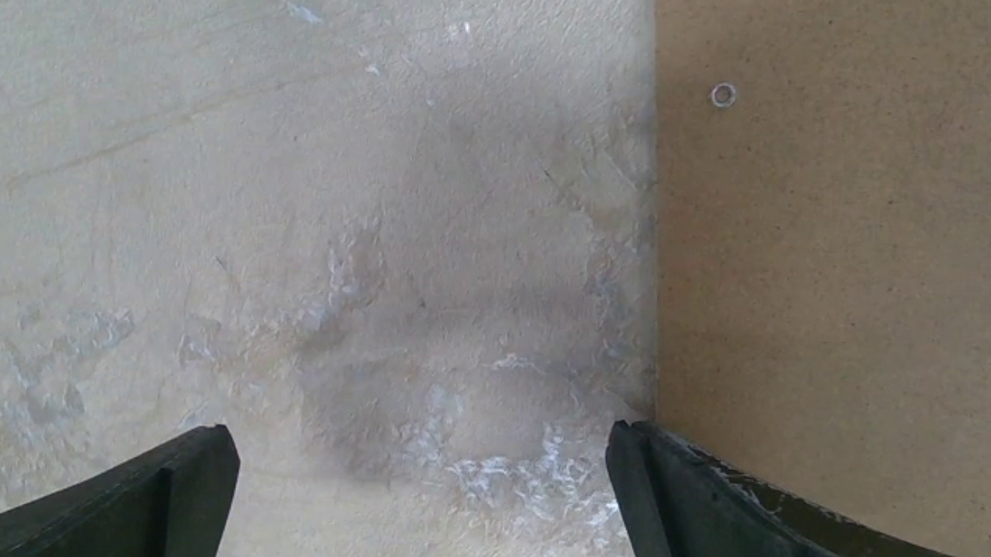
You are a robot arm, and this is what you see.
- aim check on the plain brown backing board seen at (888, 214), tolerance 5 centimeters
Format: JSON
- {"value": false}
